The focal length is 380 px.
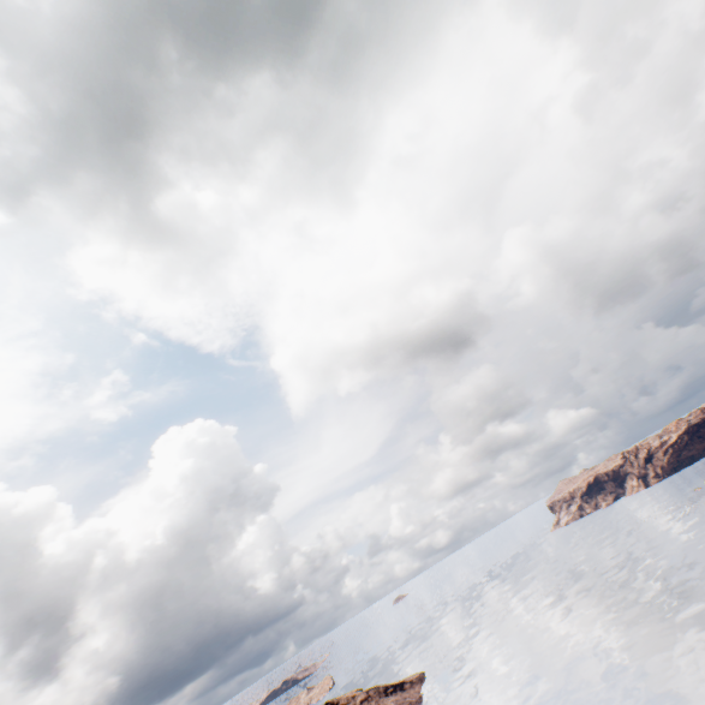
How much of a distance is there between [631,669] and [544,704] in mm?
13990

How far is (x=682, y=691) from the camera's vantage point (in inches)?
1794

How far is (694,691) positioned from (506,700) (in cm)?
3300

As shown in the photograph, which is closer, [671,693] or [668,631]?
[671,693]

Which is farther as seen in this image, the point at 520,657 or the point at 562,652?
the point at 520,657

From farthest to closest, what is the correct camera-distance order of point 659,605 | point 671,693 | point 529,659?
point 529,659
point 659,605
point 671,693

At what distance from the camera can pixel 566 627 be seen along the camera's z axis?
8005 cm

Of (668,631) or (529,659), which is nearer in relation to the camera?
(668,631)

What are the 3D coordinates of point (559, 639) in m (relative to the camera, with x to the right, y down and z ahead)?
(40.66, 56.50, 76.81)

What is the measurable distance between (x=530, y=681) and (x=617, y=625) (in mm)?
18313

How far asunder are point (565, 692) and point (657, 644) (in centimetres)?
1526

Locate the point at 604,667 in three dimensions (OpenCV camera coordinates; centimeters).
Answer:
(3812, 4756, 5911)

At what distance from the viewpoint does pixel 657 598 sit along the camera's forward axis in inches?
2730

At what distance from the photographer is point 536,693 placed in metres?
63.3

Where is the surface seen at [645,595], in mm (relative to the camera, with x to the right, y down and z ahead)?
(54841, 45380, 73247)

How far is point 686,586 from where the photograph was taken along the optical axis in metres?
67.4

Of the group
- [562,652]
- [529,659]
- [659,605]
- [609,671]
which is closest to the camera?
[609,671]

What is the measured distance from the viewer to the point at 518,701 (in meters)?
64.0

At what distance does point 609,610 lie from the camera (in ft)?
249

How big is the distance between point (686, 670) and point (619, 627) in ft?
70.9

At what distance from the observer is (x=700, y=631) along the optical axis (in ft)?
177

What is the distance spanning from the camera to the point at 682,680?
155 ft

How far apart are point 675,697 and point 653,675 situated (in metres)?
6.29
